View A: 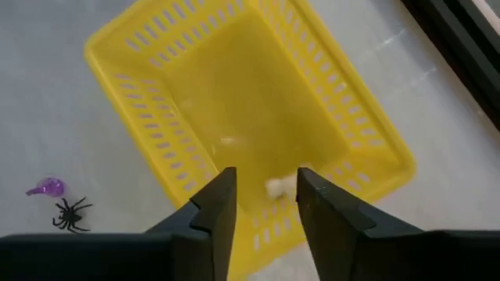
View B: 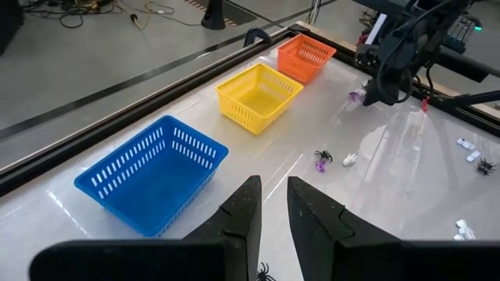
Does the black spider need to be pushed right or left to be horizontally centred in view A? Right
